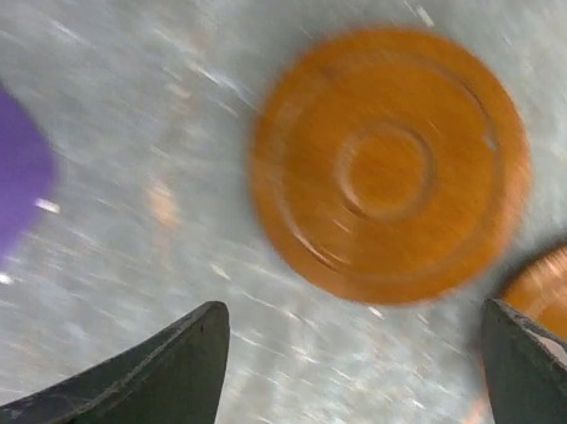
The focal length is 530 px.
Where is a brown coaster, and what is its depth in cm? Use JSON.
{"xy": [391, 176], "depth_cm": 20.9}
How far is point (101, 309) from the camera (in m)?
0.253
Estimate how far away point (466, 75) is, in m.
0.198
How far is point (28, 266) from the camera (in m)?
0.252
